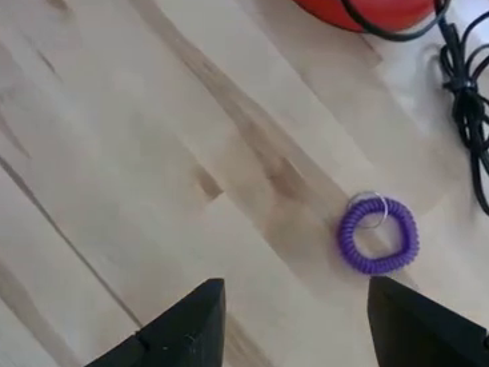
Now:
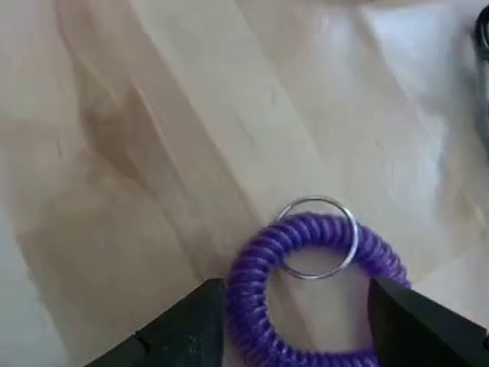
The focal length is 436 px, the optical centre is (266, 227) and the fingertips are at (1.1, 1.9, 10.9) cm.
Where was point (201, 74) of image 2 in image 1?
[308, 138]
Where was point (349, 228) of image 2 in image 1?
[381, 202]
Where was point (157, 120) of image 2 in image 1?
[298, 169]
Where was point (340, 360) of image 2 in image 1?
[391, 258]
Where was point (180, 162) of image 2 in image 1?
[312, 185]
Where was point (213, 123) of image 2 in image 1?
[321, 162]
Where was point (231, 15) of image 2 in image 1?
[310, 97]
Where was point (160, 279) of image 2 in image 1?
[322, 240]
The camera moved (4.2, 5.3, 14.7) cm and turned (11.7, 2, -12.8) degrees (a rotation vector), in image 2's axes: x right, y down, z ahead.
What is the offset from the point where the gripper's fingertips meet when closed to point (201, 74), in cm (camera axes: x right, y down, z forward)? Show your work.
Same point in image 1: (308, 138)
Lens distortion: small
With the camera's turn undone = (308, 138) rotated by (-11.7, -2, 12.8) degrees = (301, 237)
Shift in y = 237 - 74 = 163 px
Pixels from centre = 237 - 227 = 10 px
Depth = (focal length × move down - pixels from centre × move ahead) / shift = (436 × 5.3 - 10 × 14.7) / 163 = (2310.8 - 147) / 163 = 2163.8 / 163 = 13.3 cm
Right of the camera = (x - centre x) × depth / focal length = (201 - 266) × 13.3 / 436 = -2.0 cm
Down from the camera = (y - centre y) × depth / focal length = (74 - 227) × 13.3 / 436 = -4.7 cm
Offset = (right, down, depth) - fingertips = (-2.0, -4.7, 13.3) - (1.1, 1.9, 10.9) = (-3.1, -6.6, 2.4) cm
Between the fingers? no
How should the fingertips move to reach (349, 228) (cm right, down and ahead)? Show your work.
Same point in image 1: (381, 202)
Lens distortion: small
With the camera's turn undone = (381, 202) rotated by (-11.7, -2, 12.8) degrees = (359, 315)
Shift in y = 315 - 228 = 87 px
Pixels from centre = 315 - 227 = 88 px
Depth = (focal length × move down - pixels from centre × move ahead) / shift = (436 × 5.3 - 88 × 14.7) / 87 = (2310.8 - 1293.6) / 87 = 1017.2 / 87 = 11.7 cm
Right of the camera = (x - centre x) × depth / focal length = (349 - 266) × 11.7 / 436 = 2.2 cm
Down from the camera = (y - centre y) × depth / focal length = (228 - 227) × 11.7 / 436 = 0.0 cm
Offset = (right, down, depth) - fingertips = (2.2, 0.0, 11.7) - (1.1, 1.9, 10.9) = (1.1, -1.9, 0.8) cm
Between the fingers? maybe
